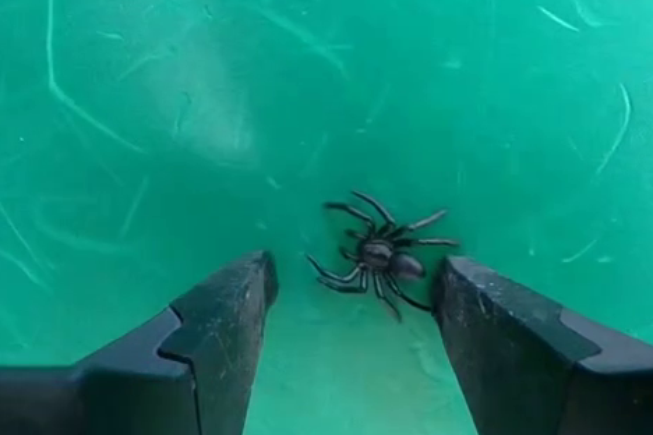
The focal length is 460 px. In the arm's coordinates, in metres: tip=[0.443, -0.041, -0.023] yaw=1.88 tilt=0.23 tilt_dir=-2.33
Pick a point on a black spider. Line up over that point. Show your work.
Black spider: pixel (378, 258)
Spot straight below the gripper: (361, 274)
Error right in the picture ≈ 0.003 m
Error up in the picture ≈ 0.007 m
Picture right, in the arm's axes = (cos(yaw), sin(yaw)) = (cos(1.88), sin(1.88)) = (-0.304, 0.953)
Picture up, in the arm's axes = (-sin(yaw), cos(yaw)) = (-0.953, -0.304)
Move = error right × picture right + error up × picture up = 0.003 × (-0.304, 0.953) + 0.007 × (-0.953, -0.304) = (-0.008, 0.001) m
Target = tip + move = (0.443, -0.041) + (-0.008, 0.001) = (0.435, -0.040) m
Length of the move = √((-0.008)² + 0.001²) = 0.008 m
Lined up to begin with (within 0.02 m)? 0.008 < 0.02, so yes
